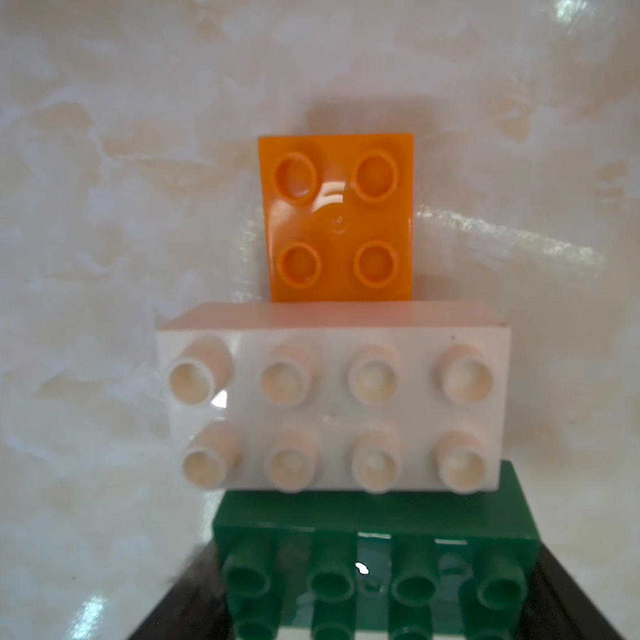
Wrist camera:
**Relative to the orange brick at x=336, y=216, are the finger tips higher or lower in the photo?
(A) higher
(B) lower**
B

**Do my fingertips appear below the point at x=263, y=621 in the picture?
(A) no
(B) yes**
A

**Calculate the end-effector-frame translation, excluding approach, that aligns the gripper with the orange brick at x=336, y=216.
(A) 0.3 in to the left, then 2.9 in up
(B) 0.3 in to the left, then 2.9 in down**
A

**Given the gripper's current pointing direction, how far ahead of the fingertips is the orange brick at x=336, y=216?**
0.6 in

